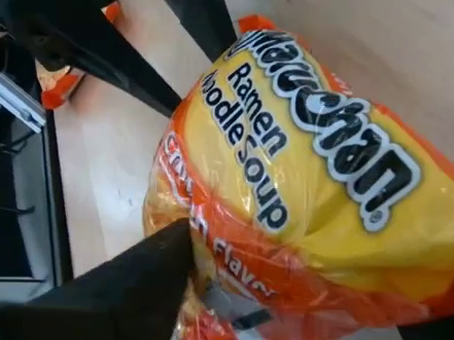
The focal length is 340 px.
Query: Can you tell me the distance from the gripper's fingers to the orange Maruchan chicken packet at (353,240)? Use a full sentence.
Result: The separation between the fingertips and the orange Maruchan chicken packet at (353,240) measures 46 millimetres.
